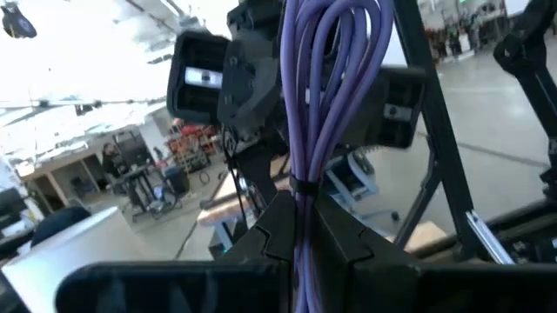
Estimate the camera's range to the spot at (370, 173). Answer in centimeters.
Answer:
207.2 centimeters
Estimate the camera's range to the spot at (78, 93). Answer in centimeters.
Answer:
420.1 centimeters
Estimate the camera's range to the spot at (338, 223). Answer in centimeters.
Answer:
7.7 centimeters
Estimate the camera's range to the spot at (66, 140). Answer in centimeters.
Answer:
439.9 centimeters
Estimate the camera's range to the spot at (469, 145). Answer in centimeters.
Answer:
300.1 centimeters
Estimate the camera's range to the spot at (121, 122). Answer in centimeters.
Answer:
474.7 centimeters
